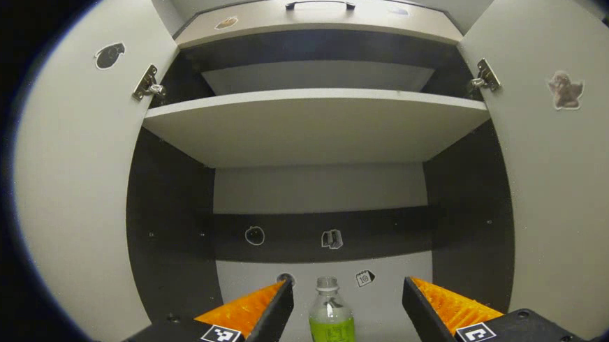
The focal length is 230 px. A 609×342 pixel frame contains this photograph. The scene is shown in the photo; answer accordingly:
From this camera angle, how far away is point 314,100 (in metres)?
0.248

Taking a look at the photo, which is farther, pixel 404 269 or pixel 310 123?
pixel 404 269

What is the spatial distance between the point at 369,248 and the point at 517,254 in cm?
29.5

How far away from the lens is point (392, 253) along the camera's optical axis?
1.360ft

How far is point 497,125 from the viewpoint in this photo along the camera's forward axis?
207 millimetres

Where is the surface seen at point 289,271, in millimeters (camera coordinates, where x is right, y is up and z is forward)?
(-39, -229, 418)

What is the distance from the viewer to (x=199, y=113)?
0.257 m

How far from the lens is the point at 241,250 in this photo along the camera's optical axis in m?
0.435

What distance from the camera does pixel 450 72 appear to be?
0.303 meters

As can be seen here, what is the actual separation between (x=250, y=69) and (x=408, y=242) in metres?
0.504

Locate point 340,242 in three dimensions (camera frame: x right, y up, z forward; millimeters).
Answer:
(68, -162, 428)

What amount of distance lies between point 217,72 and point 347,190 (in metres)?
0.378

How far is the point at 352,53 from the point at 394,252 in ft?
1.455

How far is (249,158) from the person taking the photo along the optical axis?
0.430m

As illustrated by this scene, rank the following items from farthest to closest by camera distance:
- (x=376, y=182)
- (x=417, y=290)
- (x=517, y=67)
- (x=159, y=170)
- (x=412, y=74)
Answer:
(x=376, y=182) → (x=412, y=74) → (x=159, y=170) → (x=517, y=67) → (x=417, y=290)

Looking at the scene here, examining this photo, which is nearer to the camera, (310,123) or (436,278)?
(310,123)

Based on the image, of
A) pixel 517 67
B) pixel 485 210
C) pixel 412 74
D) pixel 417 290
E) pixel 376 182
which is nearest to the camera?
pixel 417 290

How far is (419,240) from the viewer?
0.417m

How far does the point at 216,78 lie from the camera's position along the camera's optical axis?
0.387 meters

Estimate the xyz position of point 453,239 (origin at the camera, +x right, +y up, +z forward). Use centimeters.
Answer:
(26.6, -14.1, 32.8)

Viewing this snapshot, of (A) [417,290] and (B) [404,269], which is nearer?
(A) [417,290]

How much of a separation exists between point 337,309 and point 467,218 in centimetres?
26.0

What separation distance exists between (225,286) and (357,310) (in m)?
0.292
